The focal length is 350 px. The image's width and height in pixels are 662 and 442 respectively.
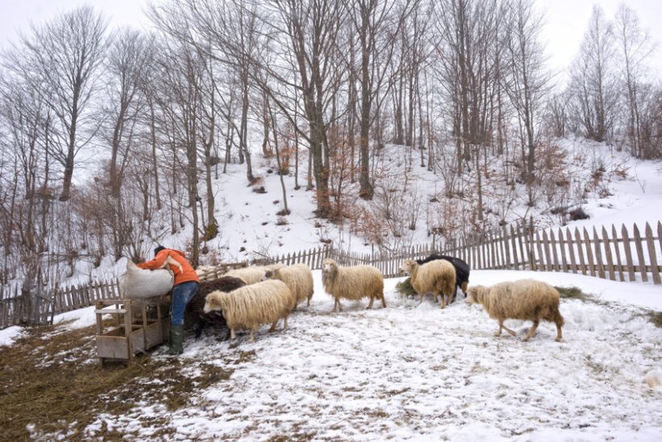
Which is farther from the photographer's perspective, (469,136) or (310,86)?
(469,136)

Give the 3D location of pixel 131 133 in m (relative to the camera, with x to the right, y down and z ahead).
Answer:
(-12.76, -5.57, 22.28)

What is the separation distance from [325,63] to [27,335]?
13708 mm

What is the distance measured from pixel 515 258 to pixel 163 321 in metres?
8.60

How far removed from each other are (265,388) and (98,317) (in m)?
3.37

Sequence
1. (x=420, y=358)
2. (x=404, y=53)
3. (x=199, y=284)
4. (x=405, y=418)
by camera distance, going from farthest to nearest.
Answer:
1. (x=404, y=53)
2. (x=199, y=284)
3. (x=420, y=358)
4. (x=405, y=418)

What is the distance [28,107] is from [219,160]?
13.2 meters

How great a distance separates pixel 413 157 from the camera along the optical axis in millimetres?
27828

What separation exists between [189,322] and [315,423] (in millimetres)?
4018

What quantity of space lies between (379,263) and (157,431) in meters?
9.78

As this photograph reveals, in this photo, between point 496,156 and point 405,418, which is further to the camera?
point 496,156

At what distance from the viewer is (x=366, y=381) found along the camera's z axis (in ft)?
13.2

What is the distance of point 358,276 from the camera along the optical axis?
768 centimetres

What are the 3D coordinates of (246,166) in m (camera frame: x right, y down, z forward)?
(-7.53, -4.83, 31.14)

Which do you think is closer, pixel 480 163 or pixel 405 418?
pixel 405 418

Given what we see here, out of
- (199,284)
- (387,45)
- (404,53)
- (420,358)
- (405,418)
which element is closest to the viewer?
(405,418)

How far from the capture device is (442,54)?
22281mm

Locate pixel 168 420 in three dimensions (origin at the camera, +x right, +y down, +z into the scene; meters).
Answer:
(-1.67, 2.05, 3.59)

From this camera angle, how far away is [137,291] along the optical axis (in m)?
5.52

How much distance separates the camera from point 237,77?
1797cm

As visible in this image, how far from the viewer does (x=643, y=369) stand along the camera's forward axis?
157 inches

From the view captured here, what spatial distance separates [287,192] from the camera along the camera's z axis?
2433cm

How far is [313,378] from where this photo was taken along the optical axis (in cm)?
423
